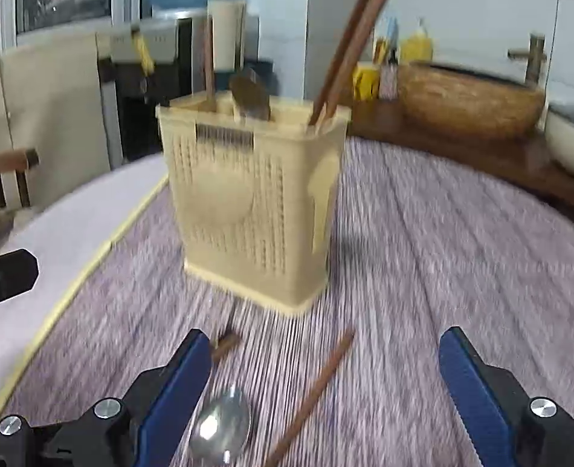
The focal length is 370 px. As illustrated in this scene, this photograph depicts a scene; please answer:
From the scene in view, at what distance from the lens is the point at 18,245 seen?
37.8 cm

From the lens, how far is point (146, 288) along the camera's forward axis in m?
0.327

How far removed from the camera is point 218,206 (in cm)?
28.2

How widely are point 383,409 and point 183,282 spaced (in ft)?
0.682

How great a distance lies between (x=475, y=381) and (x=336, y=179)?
211 millimetres

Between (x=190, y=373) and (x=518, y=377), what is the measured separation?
25.3 cm

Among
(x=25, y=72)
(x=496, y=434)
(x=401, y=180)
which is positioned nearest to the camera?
(x=496, y=434)

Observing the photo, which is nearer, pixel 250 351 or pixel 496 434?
pixel 496 434

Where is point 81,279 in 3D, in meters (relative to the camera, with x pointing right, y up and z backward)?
(-0.208, -0.045, -0.332)

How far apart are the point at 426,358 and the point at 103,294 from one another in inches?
11.29

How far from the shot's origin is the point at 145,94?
2.862ft

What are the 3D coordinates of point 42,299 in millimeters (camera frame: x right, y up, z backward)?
(-242, -63, -304)

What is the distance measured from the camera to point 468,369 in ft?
0.285

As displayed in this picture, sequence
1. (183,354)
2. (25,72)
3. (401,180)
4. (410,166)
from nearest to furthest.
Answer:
(183,354), (401,180), (410,166), (25,72)

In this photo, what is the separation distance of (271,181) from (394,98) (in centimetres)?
93.5

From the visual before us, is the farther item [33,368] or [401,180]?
[401,180]

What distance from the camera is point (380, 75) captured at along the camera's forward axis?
1.021 metres

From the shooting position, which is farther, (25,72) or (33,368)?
(25,72)

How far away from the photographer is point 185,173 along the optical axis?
284 millimetres

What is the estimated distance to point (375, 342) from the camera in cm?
27.4

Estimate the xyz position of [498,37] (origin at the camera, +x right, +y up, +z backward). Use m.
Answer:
(0.613, 0.592, -0.865)

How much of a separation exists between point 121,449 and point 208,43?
32.6 cm

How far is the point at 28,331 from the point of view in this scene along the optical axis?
0.878 feet
